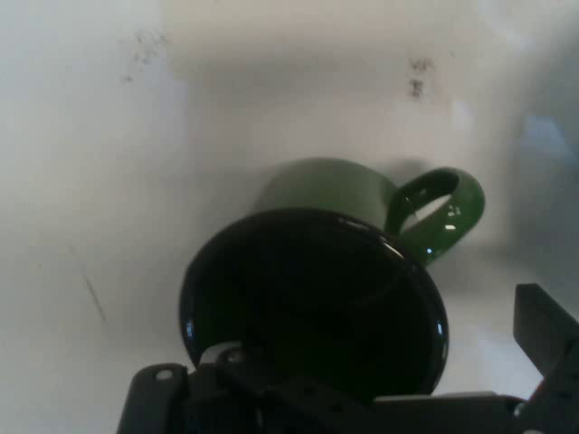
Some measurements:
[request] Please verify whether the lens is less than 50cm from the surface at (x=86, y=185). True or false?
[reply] true
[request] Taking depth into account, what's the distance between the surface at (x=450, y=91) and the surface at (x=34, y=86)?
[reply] 178mm
